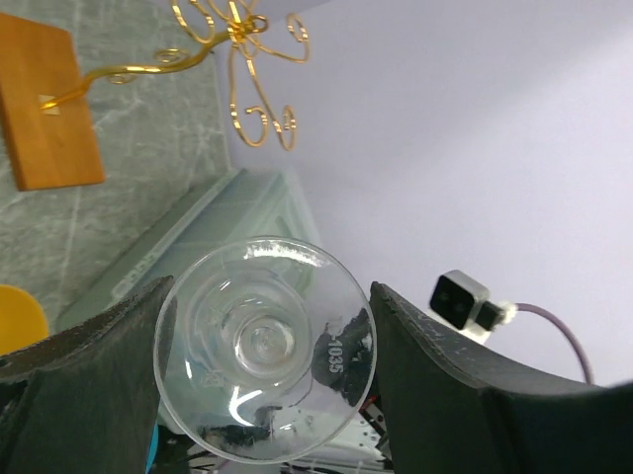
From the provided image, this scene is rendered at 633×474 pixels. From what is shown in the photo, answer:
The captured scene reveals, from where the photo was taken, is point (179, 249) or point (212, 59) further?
point (212, 59)

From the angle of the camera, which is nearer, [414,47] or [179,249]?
[179,249]

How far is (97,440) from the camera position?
8.4 centimetres

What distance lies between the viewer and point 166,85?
0.784 m

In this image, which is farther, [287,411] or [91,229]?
[91,229]

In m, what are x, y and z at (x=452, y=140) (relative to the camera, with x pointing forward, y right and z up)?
(0.839, 0.261, 0.186)

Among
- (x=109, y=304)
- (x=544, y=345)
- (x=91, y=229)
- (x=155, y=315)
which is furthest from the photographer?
(x=544, y=345)

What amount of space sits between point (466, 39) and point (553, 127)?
8.96 inches

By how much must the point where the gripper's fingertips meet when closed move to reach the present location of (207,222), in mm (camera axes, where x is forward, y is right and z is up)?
(467, -145, 39)

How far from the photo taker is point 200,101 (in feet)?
2.873

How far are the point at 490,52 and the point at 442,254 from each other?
38.6 centimetres

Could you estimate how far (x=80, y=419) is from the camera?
7.7 cm

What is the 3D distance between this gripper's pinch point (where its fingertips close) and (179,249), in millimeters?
448

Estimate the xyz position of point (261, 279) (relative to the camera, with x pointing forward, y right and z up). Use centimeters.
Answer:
(13.4, -1.7, -1.4)

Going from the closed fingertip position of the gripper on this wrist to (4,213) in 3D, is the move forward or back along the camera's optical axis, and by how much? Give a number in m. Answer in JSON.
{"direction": "forward", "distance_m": 0.331}

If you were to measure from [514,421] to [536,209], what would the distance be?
848mm

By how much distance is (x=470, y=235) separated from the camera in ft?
2.785

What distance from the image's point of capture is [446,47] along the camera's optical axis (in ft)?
2.705

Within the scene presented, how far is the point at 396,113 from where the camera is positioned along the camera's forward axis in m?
0.868

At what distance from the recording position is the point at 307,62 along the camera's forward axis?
91.9 cm

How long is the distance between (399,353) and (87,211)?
23.36 inches

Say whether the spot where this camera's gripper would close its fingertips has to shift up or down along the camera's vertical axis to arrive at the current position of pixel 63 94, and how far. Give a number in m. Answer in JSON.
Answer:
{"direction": "up", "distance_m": 0.198}

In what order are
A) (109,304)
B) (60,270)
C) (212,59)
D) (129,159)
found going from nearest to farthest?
1. (109,304)
2. (60,270)
3. (129,159)
4. (212,59)

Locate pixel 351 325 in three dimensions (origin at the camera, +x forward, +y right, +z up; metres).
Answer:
(0.132, 0.011, -0.027)

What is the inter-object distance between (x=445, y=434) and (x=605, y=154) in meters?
0.854

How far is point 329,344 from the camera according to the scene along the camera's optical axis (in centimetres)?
12.9

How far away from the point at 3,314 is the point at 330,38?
0.790m
